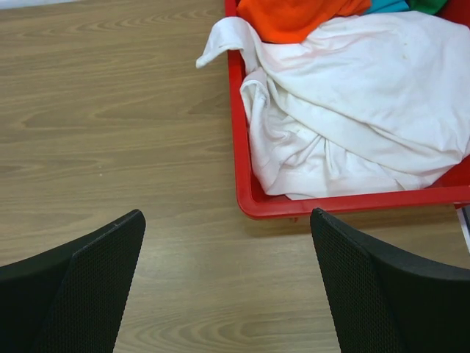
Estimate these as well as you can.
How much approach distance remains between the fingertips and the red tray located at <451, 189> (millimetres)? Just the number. 72
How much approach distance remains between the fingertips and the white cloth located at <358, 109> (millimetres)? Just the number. 185
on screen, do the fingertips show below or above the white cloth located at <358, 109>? below
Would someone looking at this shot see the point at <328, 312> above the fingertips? no
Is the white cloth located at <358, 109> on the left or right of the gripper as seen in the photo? right
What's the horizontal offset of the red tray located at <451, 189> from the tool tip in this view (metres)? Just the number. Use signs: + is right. +0.196
